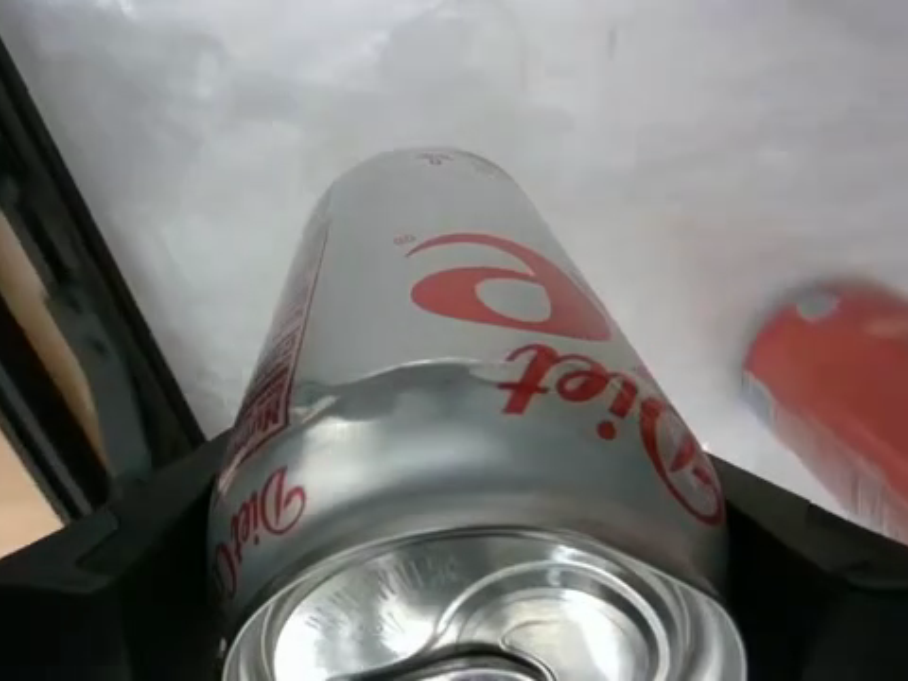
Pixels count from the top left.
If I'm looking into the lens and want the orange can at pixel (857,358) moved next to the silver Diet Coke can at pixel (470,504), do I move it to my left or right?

right

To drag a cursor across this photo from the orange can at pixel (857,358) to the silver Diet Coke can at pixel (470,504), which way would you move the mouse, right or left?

left

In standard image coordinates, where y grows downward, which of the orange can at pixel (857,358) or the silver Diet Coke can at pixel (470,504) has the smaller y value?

the orange can

